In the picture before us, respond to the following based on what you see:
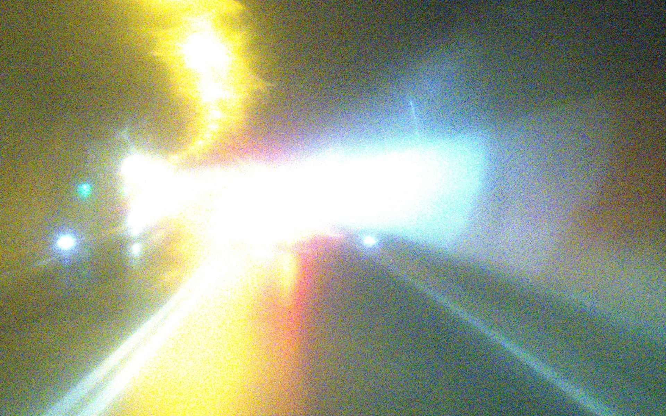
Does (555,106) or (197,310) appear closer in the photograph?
(197,310)

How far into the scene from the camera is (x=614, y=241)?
13928 mm

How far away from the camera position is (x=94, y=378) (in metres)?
9.32

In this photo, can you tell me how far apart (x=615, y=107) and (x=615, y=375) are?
555 cm

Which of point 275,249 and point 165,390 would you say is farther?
point 275,249

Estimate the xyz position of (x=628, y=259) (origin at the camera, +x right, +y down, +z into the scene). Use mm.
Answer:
(3321, 614, 13280)

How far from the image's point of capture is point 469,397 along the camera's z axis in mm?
8961

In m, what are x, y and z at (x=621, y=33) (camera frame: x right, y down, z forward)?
(3.21, -1.87, 13.13)

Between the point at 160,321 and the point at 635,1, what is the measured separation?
6302 millimetres

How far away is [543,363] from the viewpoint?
1064cm

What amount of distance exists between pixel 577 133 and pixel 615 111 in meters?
2.52

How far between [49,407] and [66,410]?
15 cm

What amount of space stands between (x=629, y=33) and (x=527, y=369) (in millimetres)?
4424

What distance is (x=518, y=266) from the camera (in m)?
19.0

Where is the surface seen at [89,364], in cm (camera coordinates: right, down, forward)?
(-187, 124, 921)

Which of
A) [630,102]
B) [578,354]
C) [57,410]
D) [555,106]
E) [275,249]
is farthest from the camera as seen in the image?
[275,249]

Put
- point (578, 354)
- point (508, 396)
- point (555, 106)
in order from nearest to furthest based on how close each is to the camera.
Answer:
1. point (508, 396)
2. point (578, 354)
3. point (555, 106)

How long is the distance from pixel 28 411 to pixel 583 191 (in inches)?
378

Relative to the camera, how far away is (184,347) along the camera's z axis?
1190cm

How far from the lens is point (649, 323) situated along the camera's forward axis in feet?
39.3

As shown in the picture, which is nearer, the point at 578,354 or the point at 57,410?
the point at 57,410

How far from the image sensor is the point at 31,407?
807 centimetres

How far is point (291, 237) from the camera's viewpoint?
102 feet
